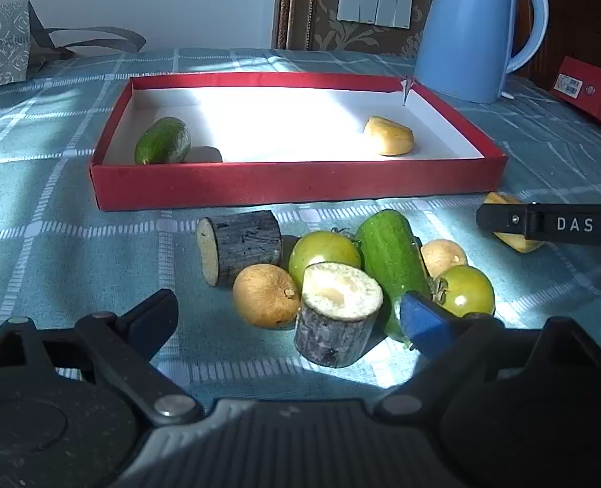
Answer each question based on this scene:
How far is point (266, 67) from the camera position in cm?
52.0

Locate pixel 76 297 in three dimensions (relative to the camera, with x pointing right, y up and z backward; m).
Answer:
(-0.112, -0.030, -0.171)

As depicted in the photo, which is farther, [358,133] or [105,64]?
[105,64]

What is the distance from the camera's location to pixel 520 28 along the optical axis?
0.77m

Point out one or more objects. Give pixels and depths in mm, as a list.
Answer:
- counter (15, 234): 194 mm
- long cucumber (392, 254): 186 mm
- white floor (292, 134): 333 mm
- short green cucumber (162, 140): 221 mm

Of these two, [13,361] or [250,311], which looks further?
[250,311]

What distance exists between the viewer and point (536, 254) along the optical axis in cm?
24.3

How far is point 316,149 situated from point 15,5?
1.467 feet

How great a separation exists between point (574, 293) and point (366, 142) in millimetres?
221

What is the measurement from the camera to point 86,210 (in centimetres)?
22.4

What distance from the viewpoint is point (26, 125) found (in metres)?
0.31

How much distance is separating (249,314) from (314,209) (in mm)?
108

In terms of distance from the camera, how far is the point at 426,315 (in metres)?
0.12

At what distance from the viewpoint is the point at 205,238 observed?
189 mm

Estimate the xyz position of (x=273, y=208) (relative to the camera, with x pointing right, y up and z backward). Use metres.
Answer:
(-0.017, 0.023, -0.250)

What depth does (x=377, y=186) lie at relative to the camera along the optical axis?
26.2cm

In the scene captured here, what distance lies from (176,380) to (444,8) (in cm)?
59.5
